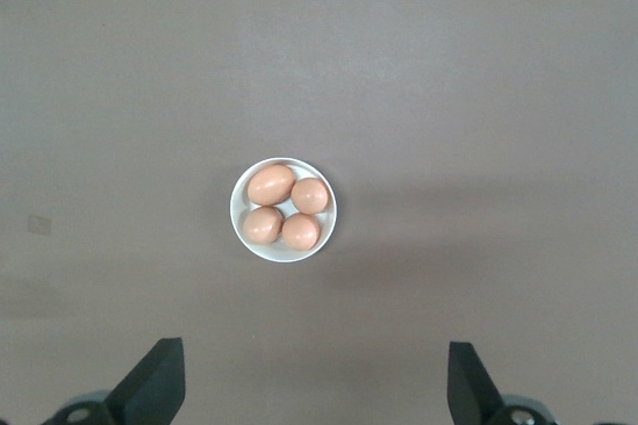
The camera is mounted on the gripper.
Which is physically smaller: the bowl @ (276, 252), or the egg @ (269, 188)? the egg
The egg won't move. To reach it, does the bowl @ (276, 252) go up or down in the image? up
